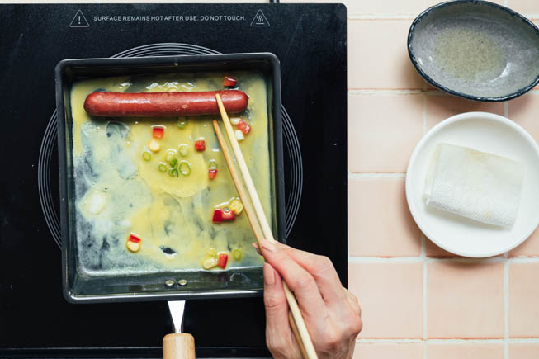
[request] At what distance from the camera does the wooden chopsticks appear (centimetres)?
[reply] 48.2 cm
[request] At what distance from the camera does the hot dog sausage appear (centimetres)?
[reply] 51.3 cm
[request] At what distance from the camera does the white round plate appear (centimetres)?
[reply] 57.7 cm
[request] At what distance from the camera does the folded paper towel appear (centimetres)?
[reply] 56.7 cm
[request] At what distance from the camera does the point at <54, 285> appear (centimetres)?
[reply] 55.0 cm
[request] At what distance from the camera does the point at <463, 68> appear (centimetres)?
[reply] 57.3 cm
[request] If you stretched a string from the wooden chopsticks at pixel <265, 233> straight to the white round plate at pixel <489, 143>, how long would it be (centimetres)?
[reply] 22.1 cm
